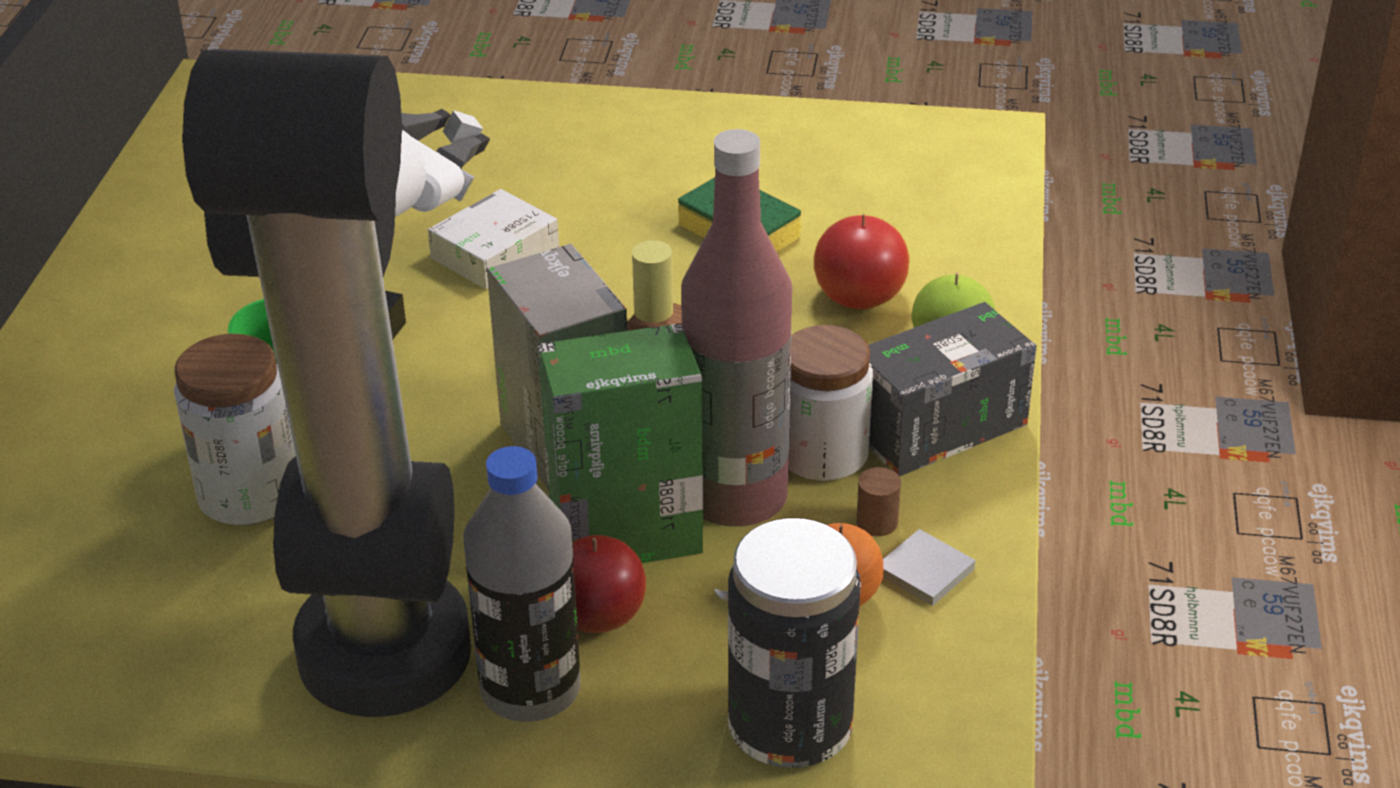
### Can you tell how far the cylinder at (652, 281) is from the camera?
The depth is 1.5 metres.

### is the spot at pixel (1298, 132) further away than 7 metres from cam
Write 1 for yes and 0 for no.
0

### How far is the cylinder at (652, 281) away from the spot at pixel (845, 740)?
Roughly 0.4 metres.

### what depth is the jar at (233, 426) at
About 1.4 metres.

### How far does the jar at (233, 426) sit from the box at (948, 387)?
About 0.5 metres apart.

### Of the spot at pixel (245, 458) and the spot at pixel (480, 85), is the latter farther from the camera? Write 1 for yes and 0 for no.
1

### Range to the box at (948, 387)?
Maybe 1.5 metres.

